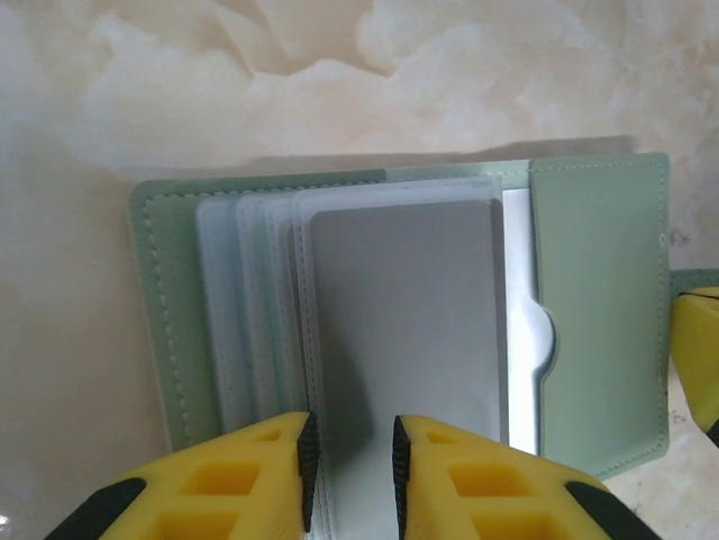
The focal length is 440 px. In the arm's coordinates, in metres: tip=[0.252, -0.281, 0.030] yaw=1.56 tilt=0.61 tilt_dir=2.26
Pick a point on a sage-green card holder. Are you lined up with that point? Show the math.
Sage-green card holder: pixel (600, 207)
Spot straight below the gripper: (339, 421)
Gap right in the image ~ 0.084 m
Gap up in the image ~ 0.052 m
Image right, in the arm's axes = (cos(yaw), sin(yaw)) = (cos(1.56), sin(1.56)) = (0.011, 1.000)
Image up, in the arm's axes = (-sin(yaw), cos(yaw)) = (-1.000, 0.011)
Move = gap right * image right + gap up * image up = 0.084 * (0.011, 1.000) + 0.052 * (-1.000, 0.011) = (-0.051, 0.085) m
Goal = tip + move = (0.252, -0.281) + (-0.051, 0.085) = (0.201, -0.196) m
Length of the move = sqrt((-0.051)**2 + 0.085**2) = 0.099 m
Lined up (within 0.02 m)? 0.099 >= 0.02, so no
